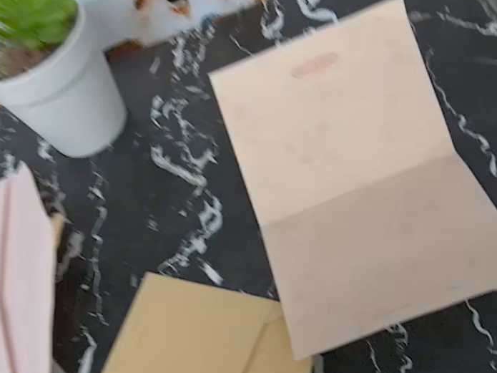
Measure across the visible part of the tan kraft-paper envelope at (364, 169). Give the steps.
Real span: about 19.0 cm
Opposite edges: (311, 34), (422, 313)
Span in the image = sqrt((422 - 311)^2 + (313 - 34)^2) = 300 px
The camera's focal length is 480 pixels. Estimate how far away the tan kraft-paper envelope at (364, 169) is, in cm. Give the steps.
Depth = focal length * real span / span in the image = 480 * 19.0 / 300 = 30.4 cm
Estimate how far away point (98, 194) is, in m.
0.377
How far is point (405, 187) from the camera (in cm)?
31.9
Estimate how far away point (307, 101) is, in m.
0.330
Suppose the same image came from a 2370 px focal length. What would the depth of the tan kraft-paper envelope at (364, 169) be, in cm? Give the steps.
Depth = focal length * real span / span in the image = 2370 * 19.0 / 300 = 150.1 cm
